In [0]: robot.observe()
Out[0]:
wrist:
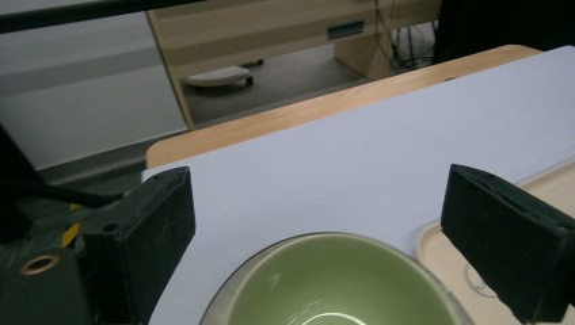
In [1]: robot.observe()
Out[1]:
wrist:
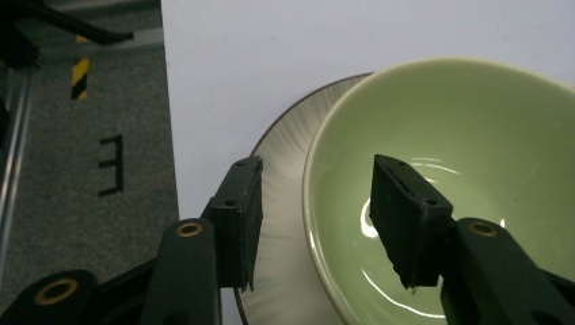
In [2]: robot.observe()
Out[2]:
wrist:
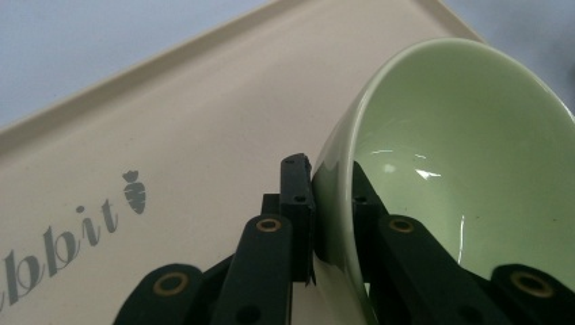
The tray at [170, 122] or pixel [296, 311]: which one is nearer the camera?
pixel [296, 311]
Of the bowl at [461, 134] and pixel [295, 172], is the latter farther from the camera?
No.
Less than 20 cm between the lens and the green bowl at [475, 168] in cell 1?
Yes.
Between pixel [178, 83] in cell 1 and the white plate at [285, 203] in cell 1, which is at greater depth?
pixel [178, 83] in cell 1
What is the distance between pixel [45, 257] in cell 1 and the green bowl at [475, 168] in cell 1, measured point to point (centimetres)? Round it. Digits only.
119
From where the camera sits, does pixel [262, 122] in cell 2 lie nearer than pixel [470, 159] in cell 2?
No.
